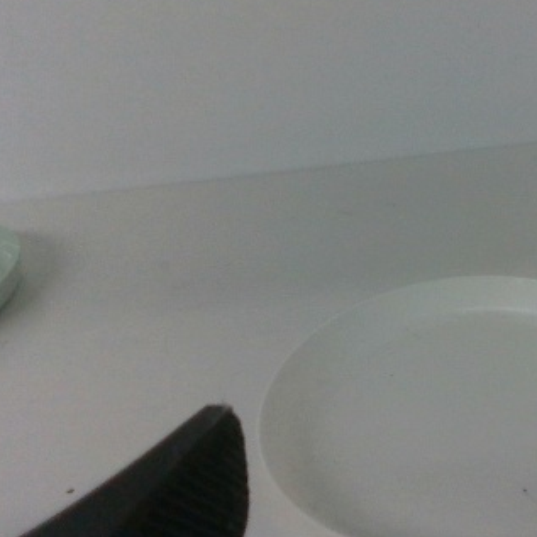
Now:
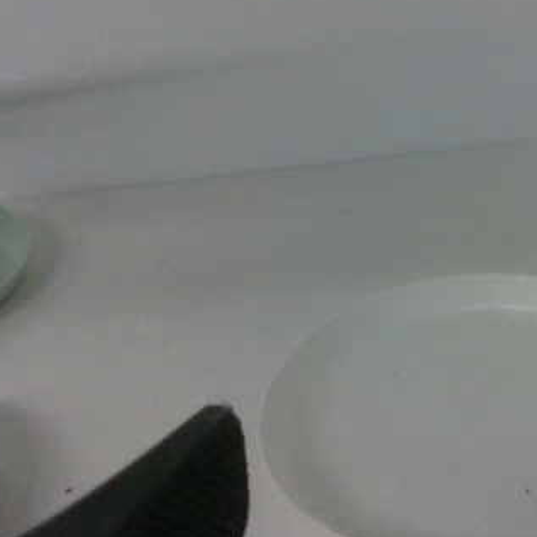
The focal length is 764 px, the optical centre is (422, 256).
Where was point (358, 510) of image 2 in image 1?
[356, 513]
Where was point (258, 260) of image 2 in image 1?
[256, 264]
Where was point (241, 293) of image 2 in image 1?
[239, 298]
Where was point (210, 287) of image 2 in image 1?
[208, 291]
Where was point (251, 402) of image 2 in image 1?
[250, 403]
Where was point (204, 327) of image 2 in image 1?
[202, 331]
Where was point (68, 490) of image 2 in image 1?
[70, 490]
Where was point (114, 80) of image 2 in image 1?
[112, 86]
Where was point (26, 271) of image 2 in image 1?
[24, 277]
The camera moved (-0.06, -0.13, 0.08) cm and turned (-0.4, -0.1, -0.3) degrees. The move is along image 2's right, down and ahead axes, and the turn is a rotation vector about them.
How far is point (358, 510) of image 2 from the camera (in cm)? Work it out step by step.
Same point in image 1: (356, 513)
Lens distortion: small
With the camera's turn undone = (356, 513) rotated by (0.4, 0.1, 0.3) degrees = (356, 507)
Disparity in y = 507 − 510 = -3 px, too small to triangulate
Depth ≈ 30.9 cm
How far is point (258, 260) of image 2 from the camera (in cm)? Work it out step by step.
Same point in image 1: (256, 264)
Lens distortion: small
With the camera's turn undone = (256, 264) rotated by (0.4, 0.1, 0.3) degrees = (257, 258)
Disparity in y = 258 − 260 = -2 px, too small to triangulate
Depth ≈ 52.0 cm
